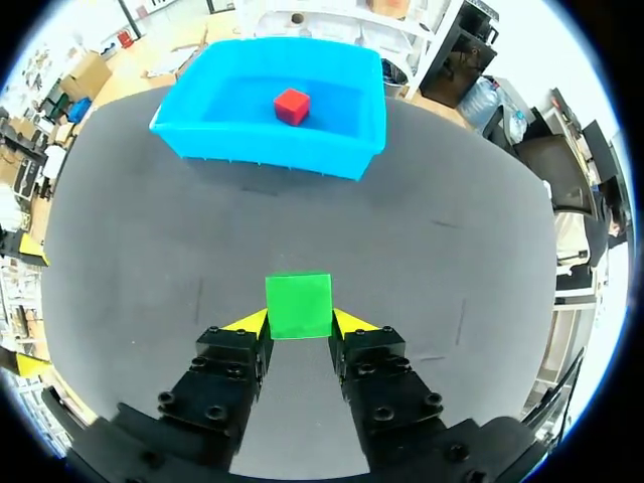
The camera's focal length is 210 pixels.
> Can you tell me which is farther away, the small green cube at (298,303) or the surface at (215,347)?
the small green cube at (298,303)
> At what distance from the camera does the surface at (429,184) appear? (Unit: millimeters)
218 mm
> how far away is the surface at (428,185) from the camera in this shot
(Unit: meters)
0.218 m
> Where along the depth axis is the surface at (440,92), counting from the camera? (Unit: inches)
42.1 in
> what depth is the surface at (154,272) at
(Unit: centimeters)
18.8 cm
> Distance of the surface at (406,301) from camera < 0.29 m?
yes
